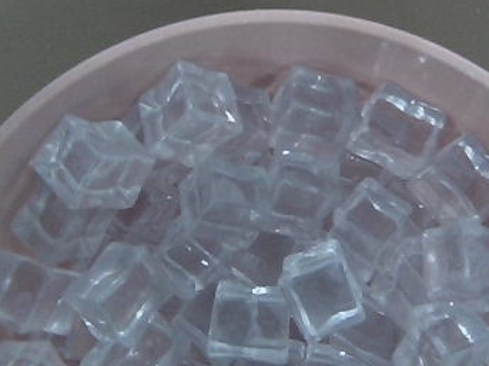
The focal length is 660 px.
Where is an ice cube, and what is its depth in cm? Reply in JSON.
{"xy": [190, 113], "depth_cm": 21.3}
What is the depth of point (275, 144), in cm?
22.5
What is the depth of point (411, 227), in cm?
22.6
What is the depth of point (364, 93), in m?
0.225
